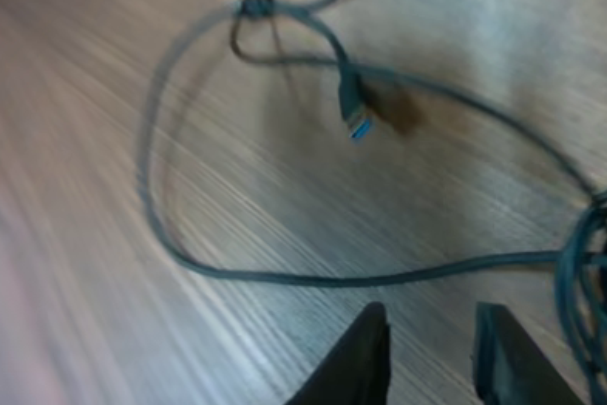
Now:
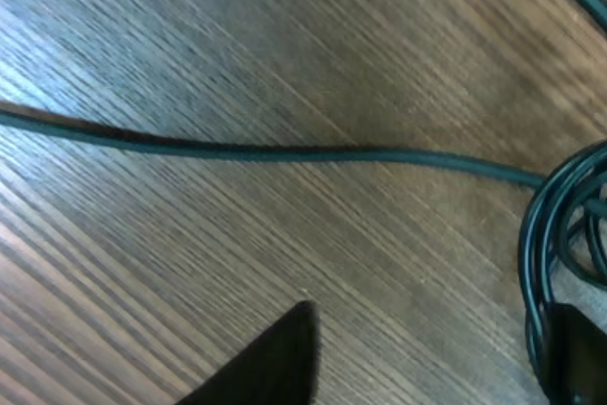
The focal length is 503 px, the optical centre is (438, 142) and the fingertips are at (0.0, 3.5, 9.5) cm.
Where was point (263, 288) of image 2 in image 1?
[401, 383]
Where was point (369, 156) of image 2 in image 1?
[459, 267]
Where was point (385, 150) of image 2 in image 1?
[468, 261]
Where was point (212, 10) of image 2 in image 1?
[371, 199]
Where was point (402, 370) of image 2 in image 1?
out of view
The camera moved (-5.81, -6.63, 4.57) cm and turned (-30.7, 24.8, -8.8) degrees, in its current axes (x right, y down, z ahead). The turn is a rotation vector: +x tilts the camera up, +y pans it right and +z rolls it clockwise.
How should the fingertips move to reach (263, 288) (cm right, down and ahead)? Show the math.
Match in image 1: (401, 383)
Lens distortion: small
Corrected for the turn = (401, 383) rotated by (30.7, -24.8, 8.8) degrees = (153, 80)
Parallax in y = 80 − 288 = -208 px
Pixels from centre = 80 − 142 = -62 px
Depth = (focal length × move down − pixels from centre × move ahead) / parallax = (503 × (-6.63) − (-62) × 4.57) / (-208) = (-3334.89 − (-283.34)) / (-208) = -3051.55 / (-208) = 14.7 cm
Right of the camera = (x − centre x) × depth / focal length = (263 − 438) × 14.7 / 503 = -5.1 cm
Down from the camera = (y − centre y) × depth / focal length = (288 − 142) × 14.7 / 503 = 4.3 cm
From the fingertips = (right, down, depth) − fingertips = (-5.1, 4.3, 14.7) − (0.0, 3.5, 9.5) = (-5.1, 0.8, 5.2) cm
Is that point where the fingertips would close? no
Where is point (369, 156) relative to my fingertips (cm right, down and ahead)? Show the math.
Match in image 1: (459, 267)
Lens distortion: small
Corrected for the turn = (459, 267) rotated by (30.7, -24.8, 8.8) degrees = (225, -31)
Parallax in y = -31 − 156 = -187 px
Pixels from centre = -31 − 142 = -173 px
Depth = (focal length × move down − pixels from centre × move ahead) / parallax = (503 × (-6.63) − (-173) × 4.57) / (-187) = (-3334.89 − (-790.61)) / (-187) = -2544.28 / (-187) = 13.6 cm
Right of the camera = (x − centre x) × depth / focal length = (369 − 438) × 13.6 / 503 = -1.9 cm
Down from the camera = (y − centre y) × depth / focal length = (156 − 142) × 13.6 / 503 = 0.4 cm
From the fingertips = (right, down, depth) − fingertips = (-1.9, 0.4, 13.6) − (0.0, 3.5, 9.5) = (-1.9, -3.1, 4.1) cm
Is that point where the fingertips would close? no
